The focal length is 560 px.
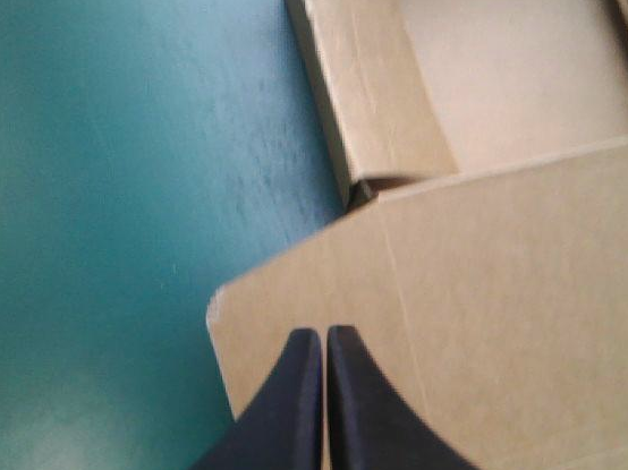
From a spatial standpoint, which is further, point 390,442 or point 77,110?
point 77,110

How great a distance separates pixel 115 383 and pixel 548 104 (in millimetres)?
347

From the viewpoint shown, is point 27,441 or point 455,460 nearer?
point 455,460

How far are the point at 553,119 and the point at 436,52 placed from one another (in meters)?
0.096

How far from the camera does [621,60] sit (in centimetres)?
40.8

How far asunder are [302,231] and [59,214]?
0.158m

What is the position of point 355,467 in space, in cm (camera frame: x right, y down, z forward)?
(0.5, 2.9, 7.0)

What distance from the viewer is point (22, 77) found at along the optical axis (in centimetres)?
38.8

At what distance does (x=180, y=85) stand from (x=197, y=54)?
0.026 meters

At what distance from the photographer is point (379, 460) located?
7.1 cm

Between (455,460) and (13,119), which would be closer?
(455,460)

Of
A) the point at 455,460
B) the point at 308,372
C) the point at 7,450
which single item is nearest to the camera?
the point at 455,460

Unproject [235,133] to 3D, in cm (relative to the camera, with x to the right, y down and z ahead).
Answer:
(-5.4, -7.1, 38.7)

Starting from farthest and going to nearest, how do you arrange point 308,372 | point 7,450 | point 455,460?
point 7,450 > point 308,372 > point 455,460

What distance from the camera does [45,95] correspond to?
0.386 meters

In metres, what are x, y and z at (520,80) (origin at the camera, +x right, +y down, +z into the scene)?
(0.149, -0.111, 0.402)

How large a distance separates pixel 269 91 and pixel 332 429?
0.326 m

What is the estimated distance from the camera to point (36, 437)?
1.131 feet

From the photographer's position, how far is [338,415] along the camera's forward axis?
0.091 metres

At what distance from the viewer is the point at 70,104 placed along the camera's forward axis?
385mm

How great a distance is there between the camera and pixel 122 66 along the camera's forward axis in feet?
1.289

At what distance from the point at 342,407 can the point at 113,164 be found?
1.086ft

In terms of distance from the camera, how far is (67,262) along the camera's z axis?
1.194ft
